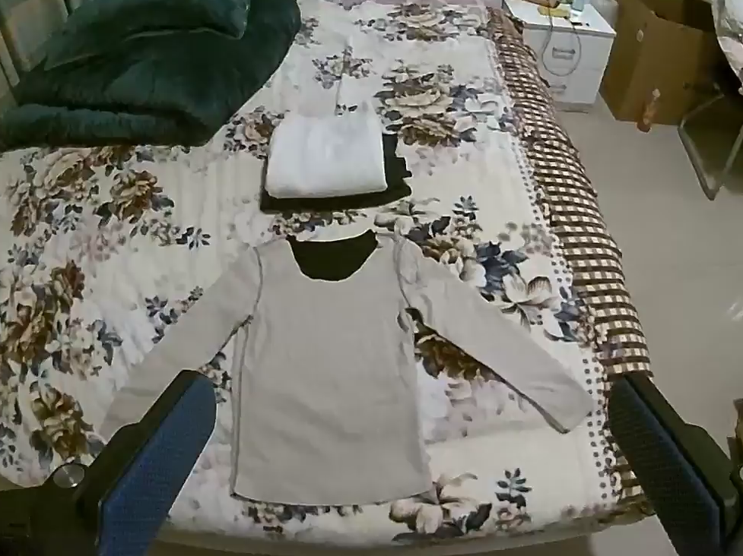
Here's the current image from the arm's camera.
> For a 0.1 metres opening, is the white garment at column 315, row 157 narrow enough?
no
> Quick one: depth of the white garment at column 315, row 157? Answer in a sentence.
From the viewpoint of this photo, the white garment at column 315, row 157 is 0.905 metres away.
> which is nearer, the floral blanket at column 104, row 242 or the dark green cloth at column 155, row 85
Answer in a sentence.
For the floral blanket versus the dark green cloth at column 155, row 85, closer to the camera is the floral blanket.
